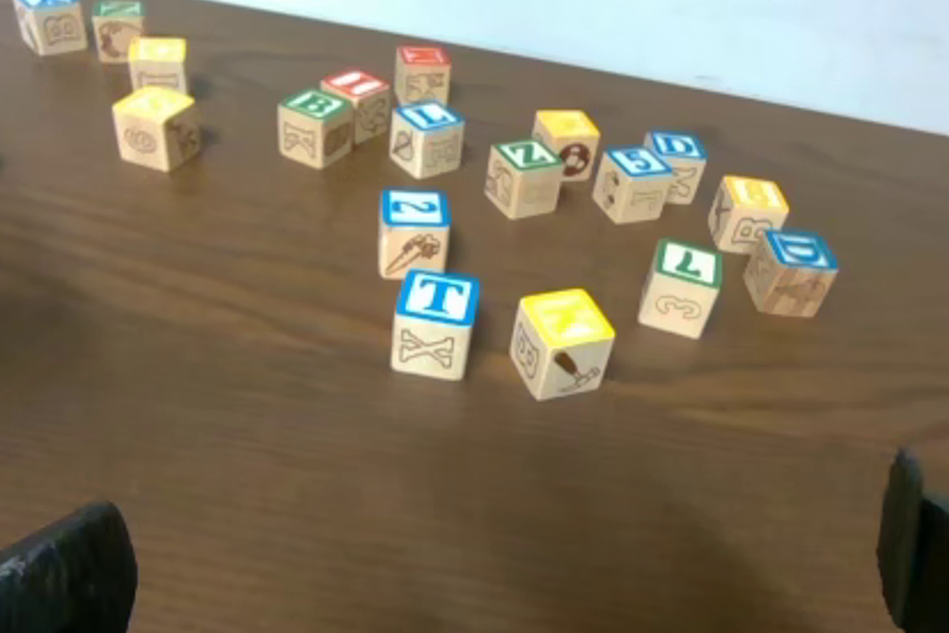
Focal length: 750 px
[request] closer to camera: the cube at (794, 264) or the block at (560, 333)?
[reply] The block.
[request] Jaw opening for the cube at (794, 264)?
[reply] Around 0.041 m.
[request] will need to grip the block at (560, 333), how wide is it
[reply] Around 0.043 m.
